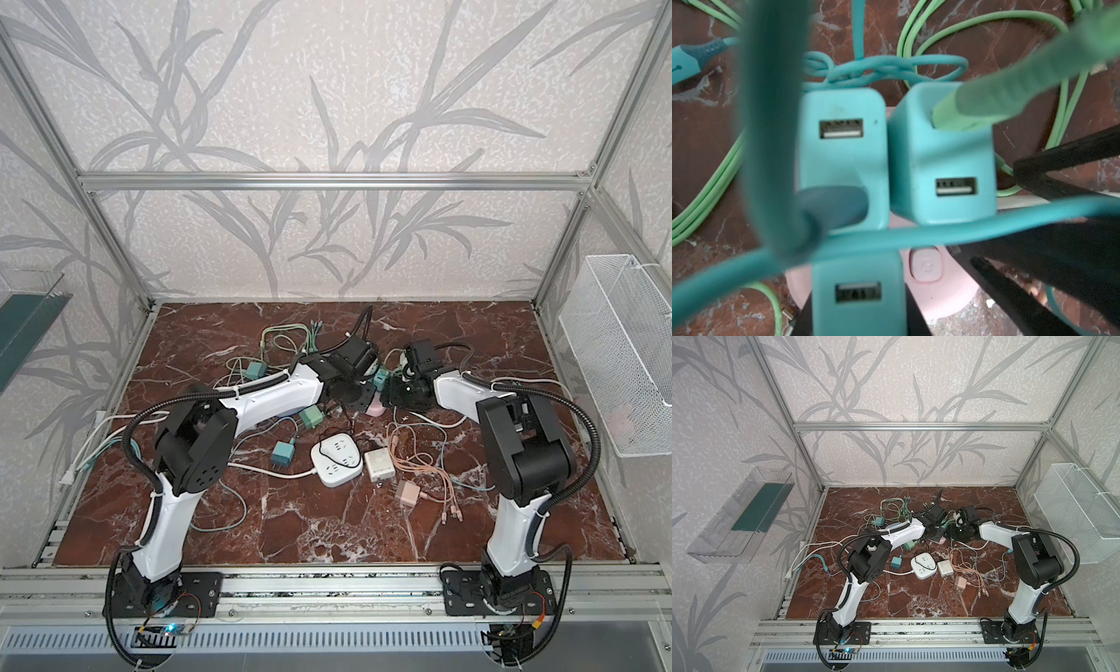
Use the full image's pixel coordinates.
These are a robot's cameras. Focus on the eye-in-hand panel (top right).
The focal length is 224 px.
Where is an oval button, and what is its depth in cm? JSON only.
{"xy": [925, 265], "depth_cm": 10.8}
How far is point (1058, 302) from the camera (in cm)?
13.9
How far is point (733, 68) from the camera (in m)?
0.140
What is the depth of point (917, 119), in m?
0.065
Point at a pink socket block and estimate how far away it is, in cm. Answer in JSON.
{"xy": [958, 294], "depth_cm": 10.8}
